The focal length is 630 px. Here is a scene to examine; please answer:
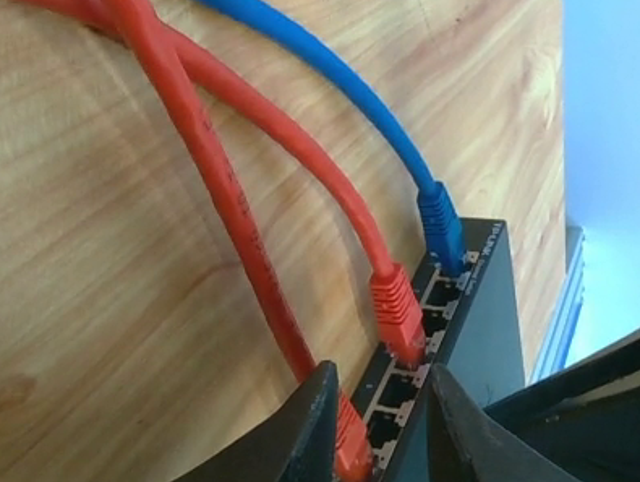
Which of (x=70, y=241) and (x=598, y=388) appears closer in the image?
(x=70, y=241)

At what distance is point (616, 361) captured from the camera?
0.185 meters

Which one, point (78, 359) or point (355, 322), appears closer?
point (78, 359)

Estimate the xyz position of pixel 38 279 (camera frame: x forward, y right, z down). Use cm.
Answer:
(10.0, -4.3, 0.6)

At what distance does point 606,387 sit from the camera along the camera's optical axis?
0.168m

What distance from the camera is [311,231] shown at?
166 mm

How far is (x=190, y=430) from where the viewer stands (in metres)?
0.131

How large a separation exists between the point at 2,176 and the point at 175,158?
3.5 cm

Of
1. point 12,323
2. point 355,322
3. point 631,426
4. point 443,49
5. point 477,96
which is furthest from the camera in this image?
point 477,96

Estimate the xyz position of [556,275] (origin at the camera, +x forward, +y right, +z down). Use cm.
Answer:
(47.3, 18.3, 2.6)

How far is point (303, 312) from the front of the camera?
166mm

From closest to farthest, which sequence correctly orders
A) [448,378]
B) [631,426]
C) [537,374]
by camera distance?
[448,378] → [631,426] → [537,374]

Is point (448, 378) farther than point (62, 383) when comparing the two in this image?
Yes

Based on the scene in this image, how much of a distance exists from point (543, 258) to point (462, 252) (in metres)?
0.227

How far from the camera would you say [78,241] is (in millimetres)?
106

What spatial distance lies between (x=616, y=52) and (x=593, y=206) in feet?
0.467

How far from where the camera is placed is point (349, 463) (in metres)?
0.159

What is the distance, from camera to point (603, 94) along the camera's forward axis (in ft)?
1.580

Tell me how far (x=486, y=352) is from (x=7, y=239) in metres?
0.175

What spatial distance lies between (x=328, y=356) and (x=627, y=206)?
447mm

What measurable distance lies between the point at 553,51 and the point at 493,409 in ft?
0.916

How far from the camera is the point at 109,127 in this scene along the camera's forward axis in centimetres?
11.0

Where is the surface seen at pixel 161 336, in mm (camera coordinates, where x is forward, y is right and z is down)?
(123, -30, 18)
